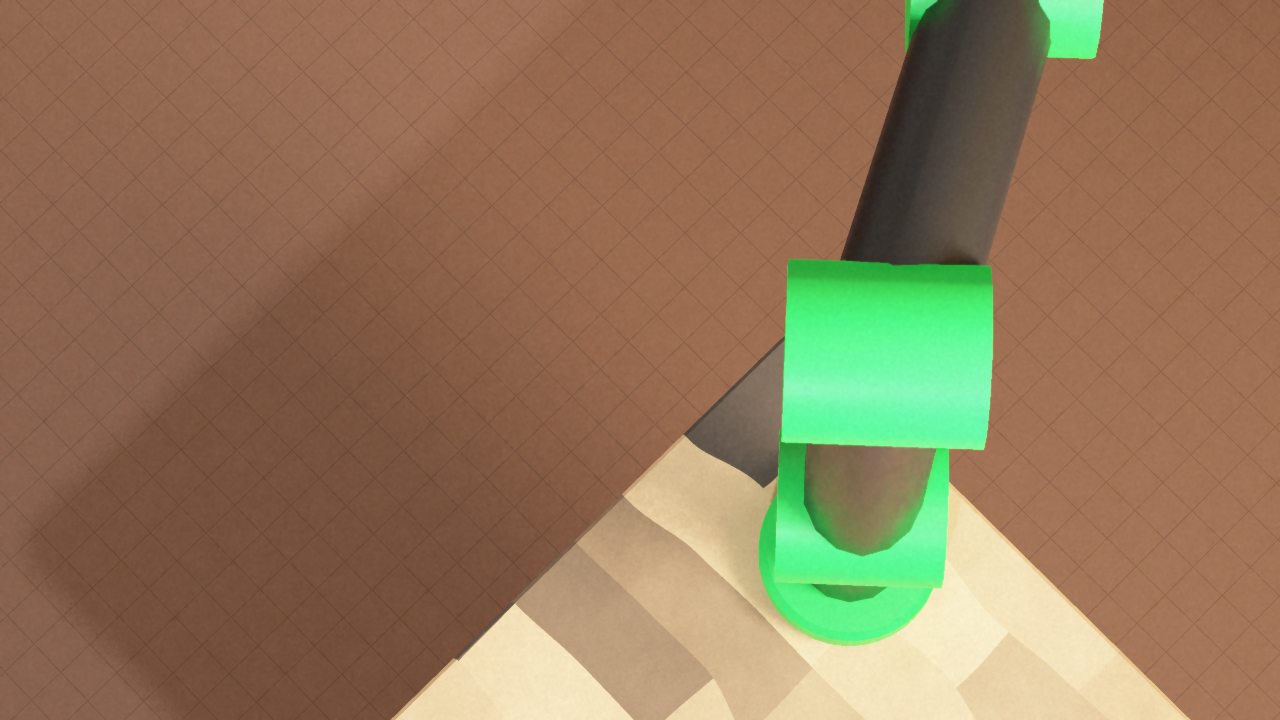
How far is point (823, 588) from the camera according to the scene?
1.58m

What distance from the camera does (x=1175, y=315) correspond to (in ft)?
7.74

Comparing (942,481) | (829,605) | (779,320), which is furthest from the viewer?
(779,320)

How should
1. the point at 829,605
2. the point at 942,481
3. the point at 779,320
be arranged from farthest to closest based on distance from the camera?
the point at 779,320, the point at 829,605, the point at 942,481

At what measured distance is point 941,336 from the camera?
3.879ft

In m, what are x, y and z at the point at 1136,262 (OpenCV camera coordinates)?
(0.360, -0.071, 2.367)

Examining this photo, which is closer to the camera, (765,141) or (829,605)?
(829,605)

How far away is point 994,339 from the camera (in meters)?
2.36

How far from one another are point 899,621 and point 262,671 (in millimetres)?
837

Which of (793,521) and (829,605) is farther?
(829,605)

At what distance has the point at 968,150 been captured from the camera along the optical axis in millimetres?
1234

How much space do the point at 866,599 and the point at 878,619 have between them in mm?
11

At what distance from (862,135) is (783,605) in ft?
2.75

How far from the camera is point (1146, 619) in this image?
232.1cm

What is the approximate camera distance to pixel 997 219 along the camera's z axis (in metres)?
1.25

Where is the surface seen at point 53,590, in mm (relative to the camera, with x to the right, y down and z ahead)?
(-422, 166, 2351)

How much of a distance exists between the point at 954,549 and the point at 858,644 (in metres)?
0.07

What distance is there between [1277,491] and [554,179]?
56.9 cm

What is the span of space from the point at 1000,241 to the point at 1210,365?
0.17 metres

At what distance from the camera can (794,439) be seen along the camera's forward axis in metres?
1.21

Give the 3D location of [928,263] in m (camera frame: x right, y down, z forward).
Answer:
(0.107, -0.036, 1.207)

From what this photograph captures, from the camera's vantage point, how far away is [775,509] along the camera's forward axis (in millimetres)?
1616

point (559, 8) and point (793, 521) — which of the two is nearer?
point (793, 521)
